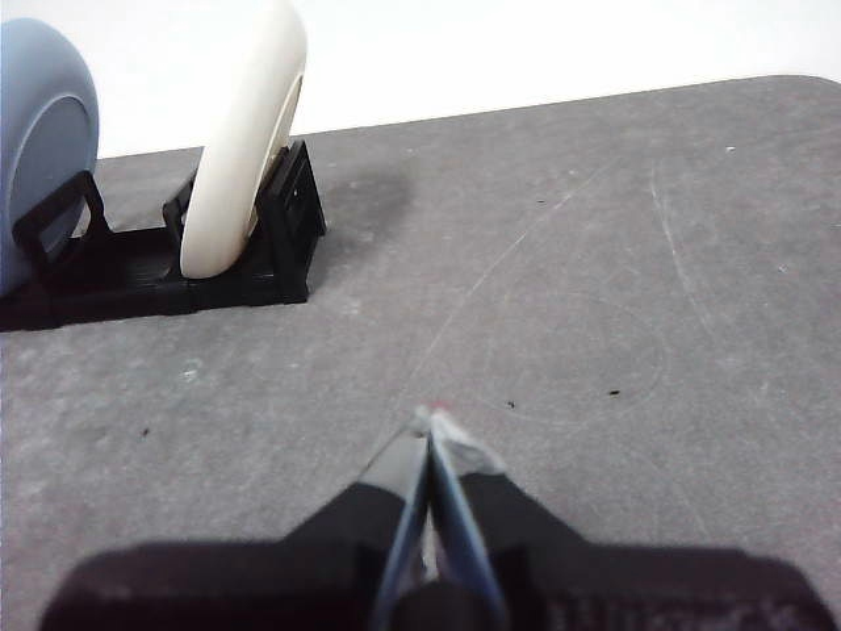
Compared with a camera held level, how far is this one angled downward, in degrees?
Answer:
Approx. 34°.
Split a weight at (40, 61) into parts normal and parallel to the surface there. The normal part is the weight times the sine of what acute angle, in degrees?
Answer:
Approx. 8°.
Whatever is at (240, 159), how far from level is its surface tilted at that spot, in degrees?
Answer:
Approx. 76°.
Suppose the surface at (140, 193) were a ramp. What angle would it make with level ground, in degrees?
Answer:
Approx. 0°.
